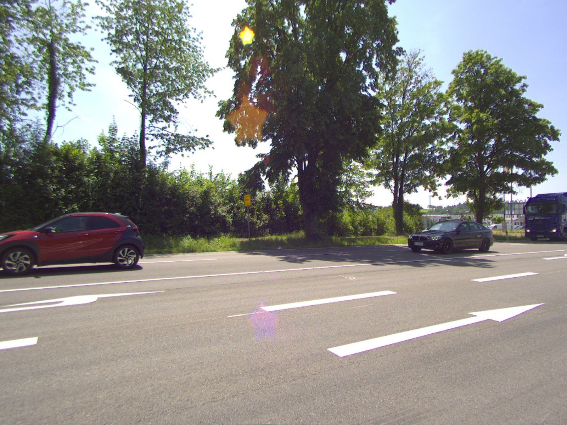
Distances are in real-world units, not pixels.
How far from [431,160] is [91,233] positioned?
106 ft

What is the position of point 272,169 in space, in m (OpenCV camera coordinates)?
(-0.69, -2.56, 21.61)

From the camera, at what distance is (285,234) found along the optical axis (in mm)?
23186

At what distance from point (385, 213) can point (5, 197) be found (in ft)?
131

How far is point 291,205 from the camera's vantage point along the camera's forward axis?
91.4 ft

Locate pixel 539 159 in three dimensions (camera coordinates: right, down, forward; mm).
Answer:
(25238, -5006, 35548)

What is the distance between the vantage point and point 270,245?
61.5 feet

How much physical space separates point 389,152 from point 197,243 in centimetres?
2549

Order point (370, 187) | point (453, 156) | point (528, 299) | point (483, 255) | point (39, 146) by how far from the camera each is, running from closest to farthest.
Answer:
point (528, 299), point (483, 255), point (39, 146), point (370, 187), point (453, 156)

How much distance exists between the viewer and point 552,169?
3598 centimetres

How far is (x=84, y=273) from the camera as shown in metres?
8.34

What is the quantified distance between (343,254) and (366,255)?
0.88m

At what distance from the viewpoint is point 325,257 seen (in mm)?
12424

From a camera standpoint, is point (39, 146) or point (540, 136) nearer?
point (39, 146)

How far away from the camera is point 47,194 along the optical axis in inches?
665

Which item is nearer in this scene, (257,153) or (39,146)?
(39,146)

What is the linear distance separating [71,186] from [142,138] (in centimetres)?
548

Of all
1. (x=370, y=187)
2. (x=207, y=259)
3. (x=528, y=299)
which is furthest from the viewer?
(x=370, y=187)

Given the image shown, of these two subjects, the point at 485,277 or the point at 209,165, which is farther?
the point at 209,165

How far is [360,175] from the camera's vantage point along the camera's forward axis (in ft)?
106

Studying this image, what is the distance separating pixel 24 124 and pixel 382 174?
30.1 metres

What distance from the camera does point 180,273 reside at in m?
8.48

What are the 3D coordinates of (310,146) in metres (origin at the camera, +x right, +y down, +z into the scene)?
(1.63, -3.87, 21.56)
